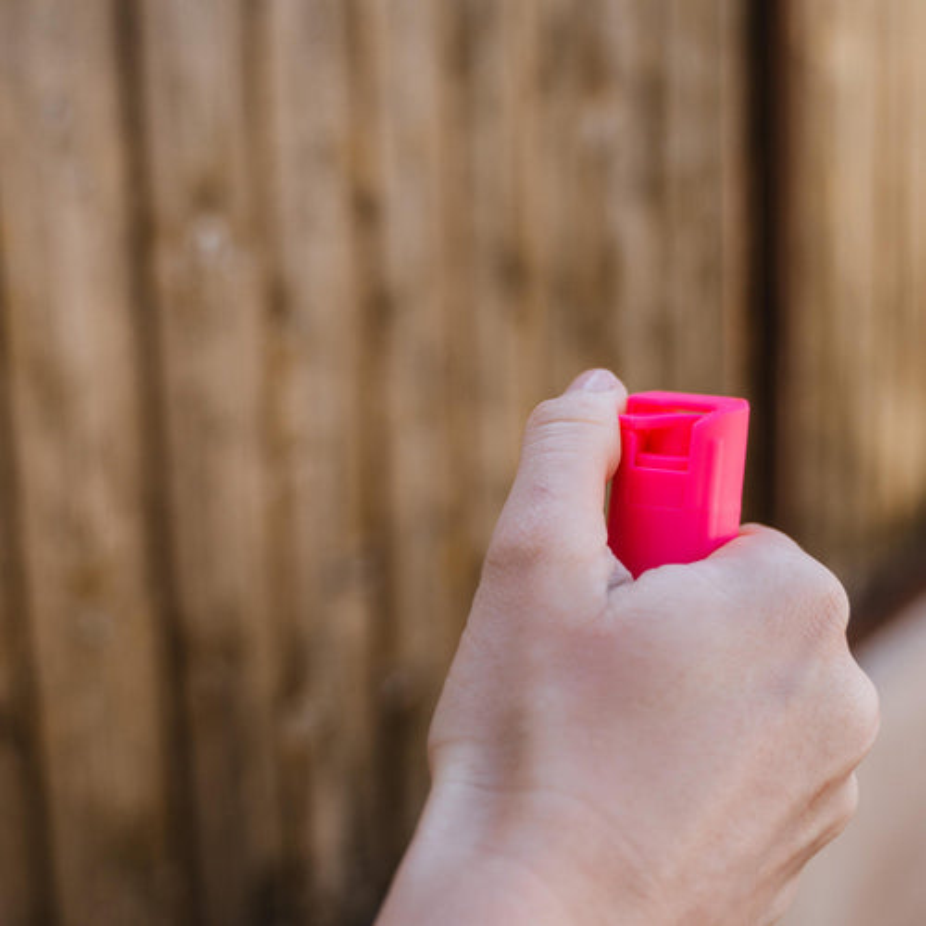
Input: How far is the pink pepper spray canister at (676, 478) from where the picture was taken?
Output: That's 42.7 centimeters.
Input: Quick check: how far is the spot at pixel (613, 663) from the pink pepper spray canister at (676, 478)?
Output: I'd say 5.4 centimeters.
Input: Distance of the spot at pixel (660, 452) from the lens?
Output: Close to 43.6 centimeters.
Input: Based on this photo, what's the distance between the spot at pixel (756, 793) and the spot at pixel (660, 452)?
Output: About 8.7 centimeters apart.
